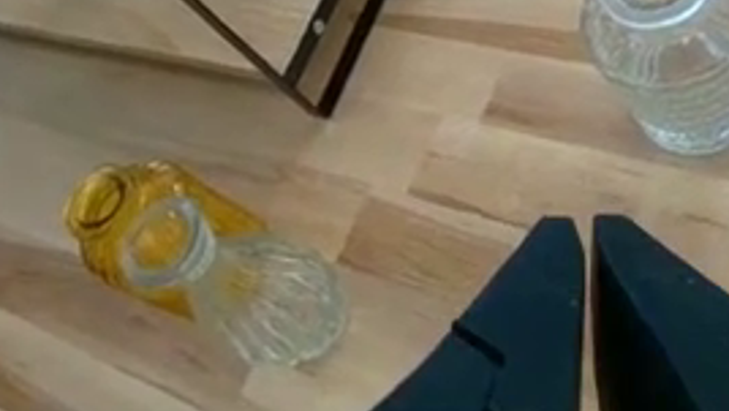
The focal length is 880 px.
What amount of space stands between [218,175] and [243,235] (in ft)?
0.35

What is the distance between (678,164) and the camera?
1.255ft

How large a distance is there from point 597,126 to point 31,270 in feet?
1.13

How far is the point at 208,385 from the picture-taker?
0.46 metres

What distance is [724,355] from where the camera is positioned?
6.7 cm

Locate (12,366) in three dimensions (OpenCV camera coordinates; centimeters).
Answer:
(-19.0, 8.5, 53.1)

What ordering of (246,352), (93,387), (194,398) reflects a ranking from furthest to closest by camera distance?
(93,387), (194,398), (246,352)

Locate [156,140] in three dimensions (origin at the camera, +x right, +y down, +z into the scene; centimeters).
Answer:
(-12.2, -4.1, 55.1)

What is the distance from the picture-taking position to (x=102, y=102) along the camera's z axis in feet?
1.93

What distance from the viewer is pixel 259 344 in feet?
1.39

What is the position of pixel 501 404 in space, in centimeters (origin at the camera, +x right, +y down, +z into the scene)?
(1.0, 1.4, 6.3)

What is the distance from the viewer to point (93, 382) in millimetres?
499

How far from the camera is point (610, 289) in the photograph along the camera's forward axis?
0.272 feet

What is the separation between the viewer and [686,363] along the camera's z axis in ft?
0.22

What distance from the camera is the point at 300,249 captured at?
16.93 inches

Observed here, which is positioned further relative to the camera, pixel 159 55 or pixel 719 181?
pixel 159 55

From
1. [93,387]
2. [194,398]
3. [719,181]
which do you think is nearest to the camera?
[719,181]

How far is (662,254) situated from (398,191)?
36.4 centimetres

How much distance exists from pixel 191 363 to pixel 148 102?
7.06 inches

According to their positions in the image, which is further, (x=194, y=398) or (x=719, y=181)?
(x=194, y=398)

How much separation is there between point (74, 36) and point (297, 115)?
0.506 feet

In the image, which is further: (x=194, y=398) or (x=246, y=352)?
(x=194, y=398)

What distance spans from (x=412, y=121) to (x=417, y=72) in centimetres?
3.0
